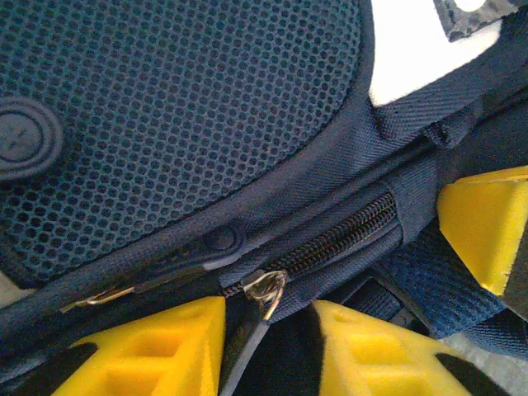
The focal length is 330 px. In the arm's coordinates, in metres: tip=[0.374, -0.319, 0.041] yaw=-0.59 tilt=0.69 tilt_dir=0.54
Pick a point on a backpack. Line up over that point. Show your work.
Backpack: pixel (166, 99)
Where the gripper would land: (264, 318)
Gap right in the image: about -0.030 m
Gap up in the image: about 0.051 m
Image right, in the arm's axes = (cos(yaw), sin(yaw)) = (cos(-0.59), sin(-0.59)) = (0.831, -0.556)
Image up, in the arm's axes = (-sin(yaw), cos(yaw)) = (0.556, 0.831)
Move = gap right * image right + gap up * image up = -0.030 * (0.831, -0.556) + 0.051 * (0.556, 0.831) = (0.003, 0.059) m
New position = tip + move = (0.374, -0.319) + (0.003, 0.059) = (0.377, -0.260) m
Distance to move = sqrt(0.003^2 + 0.059^2) = 0.059 m
Lined up to begin with (within 0.02 m)? 0.059 >= 0.02, so no
